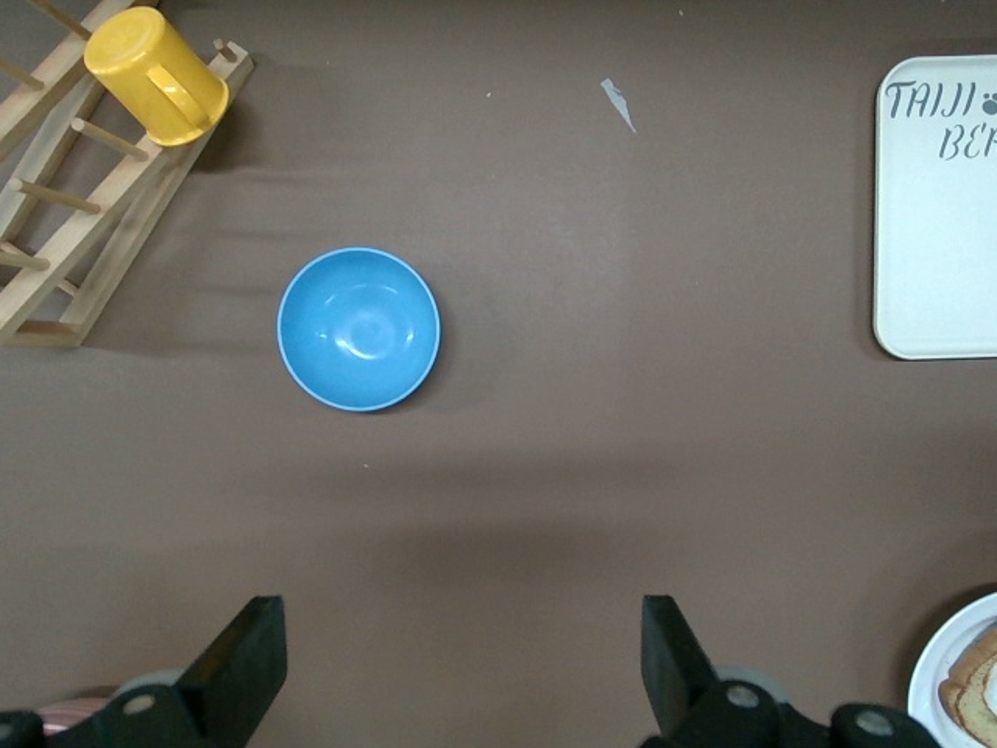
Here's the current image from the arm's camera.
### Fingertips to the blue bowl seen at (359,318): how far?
From the end effector fingertips to the blue bowl it is 0.409 metres.

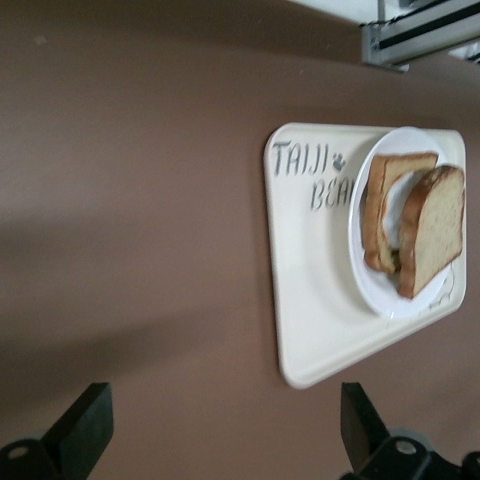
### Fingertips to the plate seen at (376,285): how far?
From the end effector fingertips to the plate it is 0.355 metres.

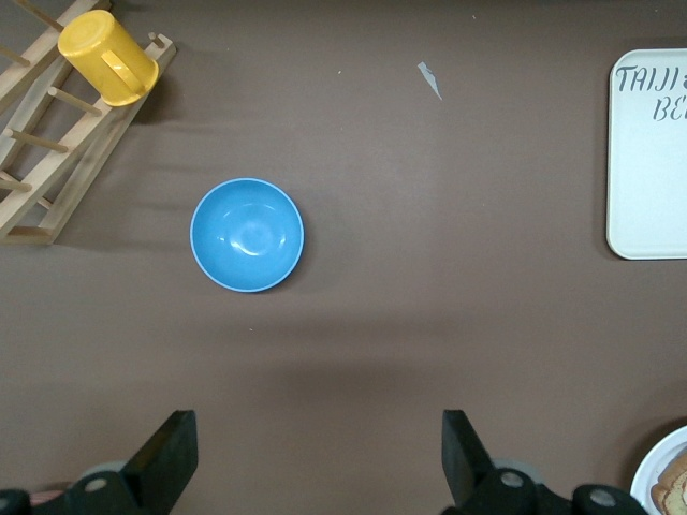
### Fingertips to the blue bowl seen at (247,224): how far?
From the end effector fingertips to the blue bowl it is 0.400 metres.

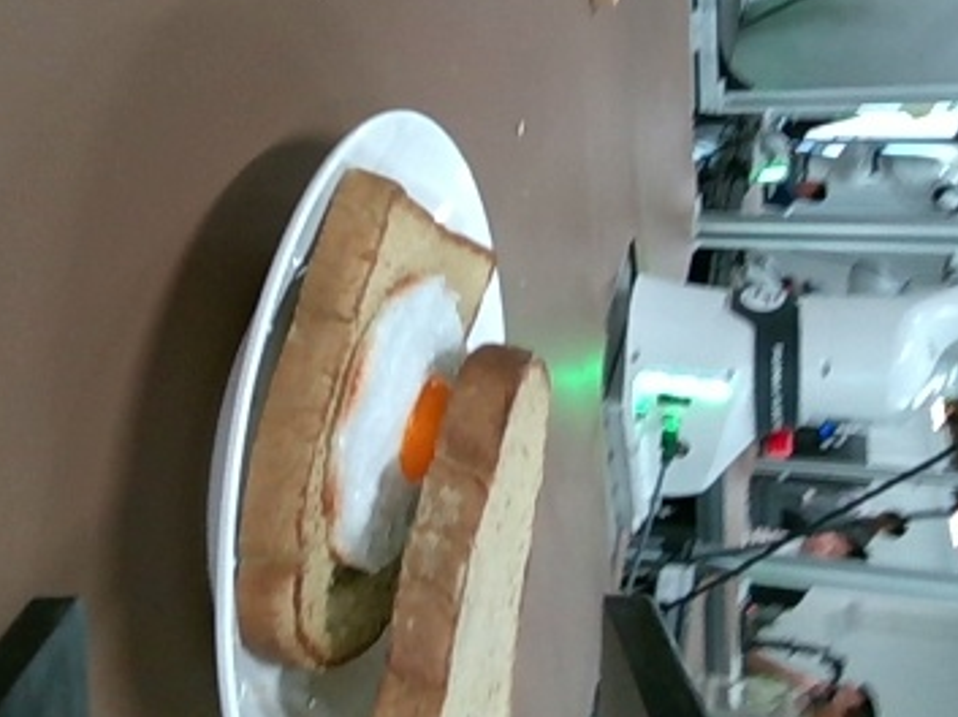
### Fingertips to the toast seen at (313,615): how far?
From the end effector fingertips to the toast seen at (313,615) it is 0.131 metres.

